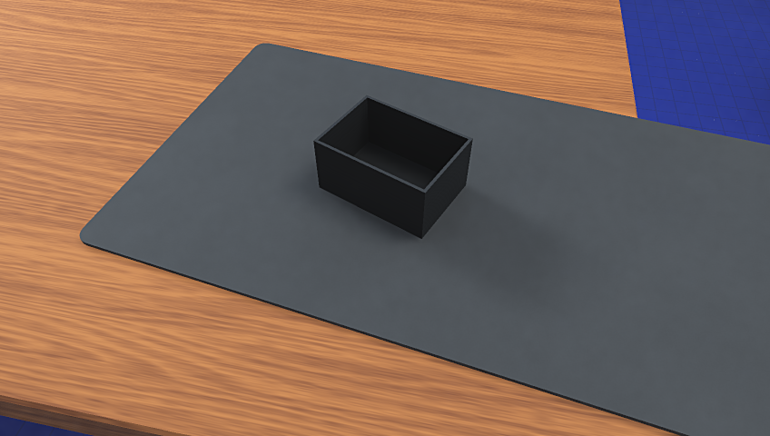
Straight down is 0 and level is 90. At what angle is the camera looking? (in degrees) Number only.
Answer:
42
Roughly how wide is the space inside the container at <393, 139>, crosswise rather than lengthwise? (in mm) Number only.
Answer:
50
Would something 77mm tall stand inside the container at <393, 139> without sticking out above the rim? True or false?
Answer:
False.
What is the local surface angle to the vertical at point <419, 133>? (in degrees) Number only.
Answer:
0
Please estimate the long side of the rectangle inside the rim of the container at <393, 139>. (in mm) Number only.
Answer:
73
